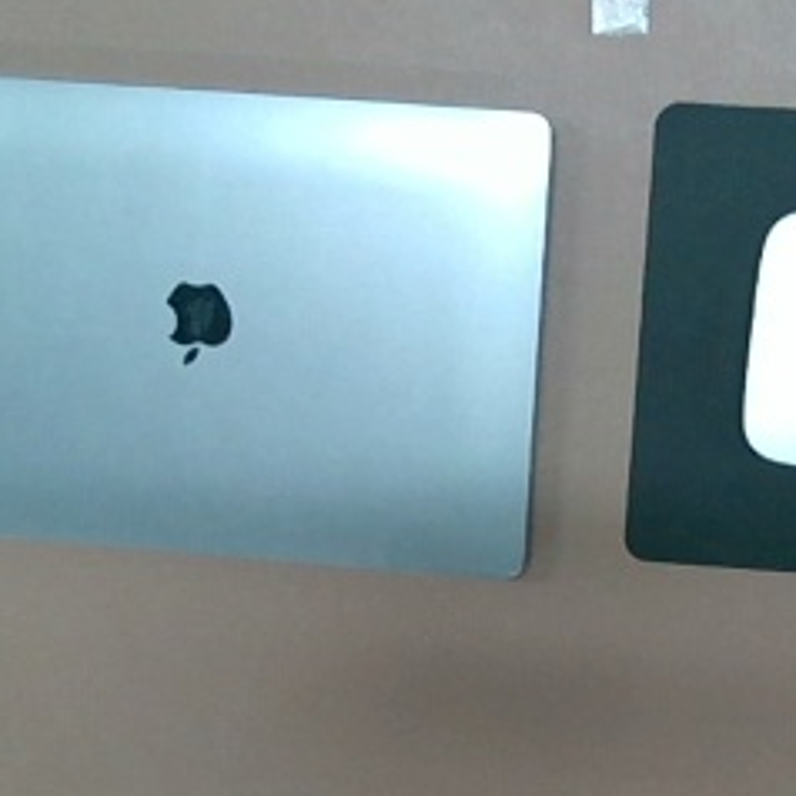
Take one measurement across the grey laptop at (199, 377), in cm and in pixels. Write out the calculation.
Actual span ≈ 21.0 cm
Edge pixels: (188, 549), (218, 92)
Span in the image = sqrt((218 - 188)^2 + (549 - 92)^2) = 458 px
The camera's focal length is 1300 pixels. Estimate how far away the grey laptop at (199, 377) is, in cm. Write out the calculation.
Depth = focal length * actual span / span in the image = 1300 * 21.0 / 458 = 59.6 cm
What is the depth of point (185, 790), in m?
0.639
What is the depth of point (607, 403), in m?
0.593
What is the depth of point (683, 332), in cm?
58.5
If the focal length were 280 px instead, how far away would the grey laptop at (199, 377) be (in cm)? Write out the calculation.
Depth = focal length * actual span / span in the image = 280 * 21.0 / 458 = 12.8 cm
